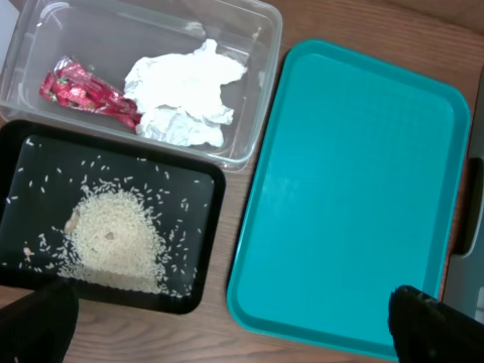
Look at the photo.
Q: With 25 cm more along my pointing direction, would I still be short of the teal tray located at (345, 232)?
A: yes
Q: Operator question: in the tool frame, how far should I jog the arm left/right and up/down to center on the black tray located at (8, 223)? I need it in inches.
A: left: 11.0 in, then down: 5.9 in
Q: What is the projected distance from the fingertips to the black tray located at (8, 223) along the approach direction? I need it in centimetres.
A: 26.6 cm
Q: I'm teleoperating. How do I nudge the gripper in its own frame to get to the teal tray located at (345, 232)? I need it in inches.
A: right: 6.3 in, then down: 7.8 in, then forward: 12.6 in
